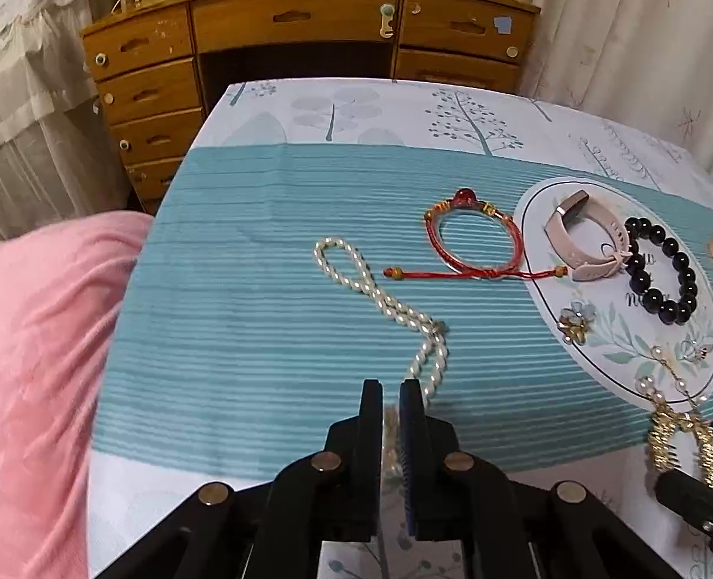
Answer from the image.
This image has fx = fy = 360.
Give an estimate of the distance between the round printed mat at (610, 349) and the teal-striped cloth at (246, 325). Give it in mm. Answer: The segment joining the round printed mat at (610, 349) and the teal-striped cloth at (246, 325) has a length of 196 mm.
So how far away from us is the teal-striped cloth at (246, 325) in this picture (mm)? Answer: Looking through the camera, the teal-striped cloth at (246, 325) is about 170 mm away.
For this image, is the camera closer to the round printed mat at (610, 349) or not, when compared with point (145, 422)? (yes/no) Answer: No.
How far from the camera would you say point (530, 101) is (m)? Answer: The depth of point (530, 101) is 0.337 m.
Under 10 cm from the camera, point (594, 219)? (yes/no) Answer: No.
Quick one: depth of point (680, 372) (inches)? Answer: The range from the camera to point (680, 372) is 6.0 in.
